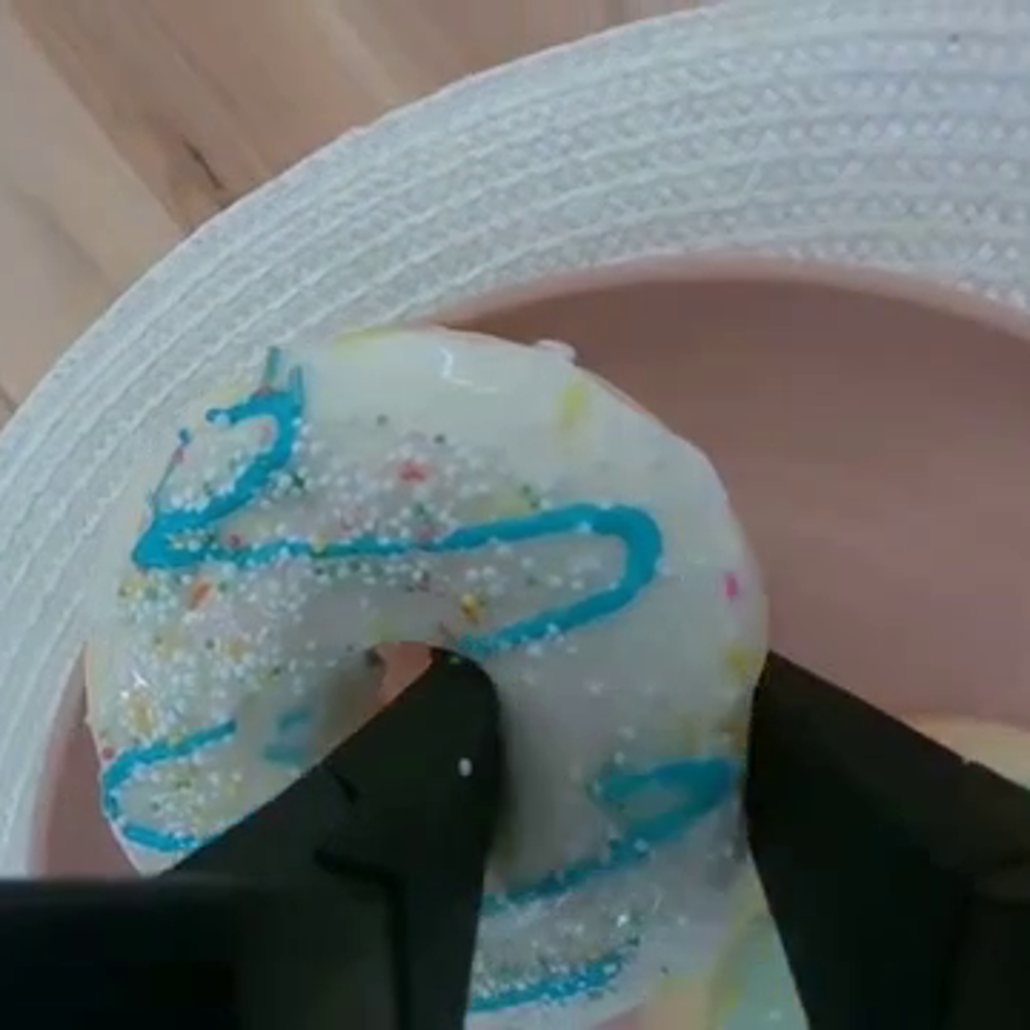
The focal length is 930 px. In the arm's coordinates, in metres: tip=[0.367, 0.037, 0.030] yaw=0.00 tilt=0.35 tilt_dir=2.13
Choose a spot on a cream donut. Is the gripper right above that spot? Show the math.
Cream donut: pixel (436, 613)
Where the gripper would land: (608, 673)
Error right in the image ≈ -0.015 m
Error up in the image ≈ 0.010 m
Image right, in the arm's axes = (cos(yaw), sin(yaw)) = (cos(0.00), sin(0.00)) = (1.000, 0.000)
Image up, in the arm's axes = (-sin(yaw), cos(yaw)) = (0.000, 1.000)
Move = error right * image right + error up * image up = -0.015 * (1.000, 0.000) + 0.010 * (0.000, 1.000) = (-0.015, 0.010) m
Target = tip + move = (0.367, 0.037) + (-0.015, 0.010) = (0.352, 0.047) m
Length of the move = sqrt((-0.015)^2 + 0.010^2) = 0.018 m
Lined up (within 0.02 m)? 0.018 < 0.02, so yes
